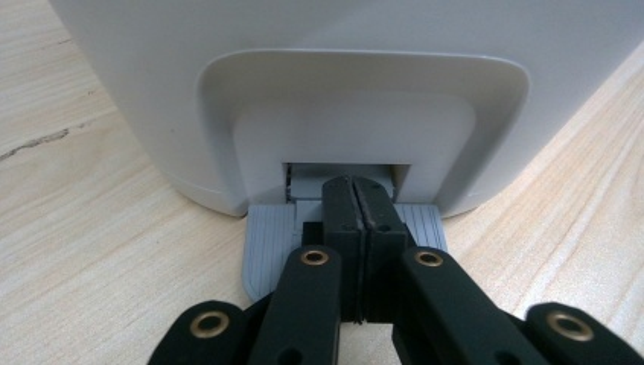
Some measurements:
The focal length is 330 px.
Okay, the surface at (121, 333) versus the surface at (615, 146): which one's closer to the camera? The surface at (121, 333).
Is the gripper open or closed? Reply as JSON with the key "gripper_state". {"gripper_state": "closed"}
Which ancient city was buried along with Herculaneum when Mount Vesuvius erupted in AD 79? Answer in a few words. Pompeii
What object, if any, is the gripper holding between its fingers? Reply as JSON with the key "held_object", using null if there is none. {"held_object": null}
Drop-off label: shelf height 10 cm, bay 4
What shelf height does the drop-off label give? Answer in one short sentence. The label gives a shelf height of 10 cm.
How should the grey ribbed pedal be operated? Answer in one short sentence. Press it down gently and steadily on its ribbed surface.
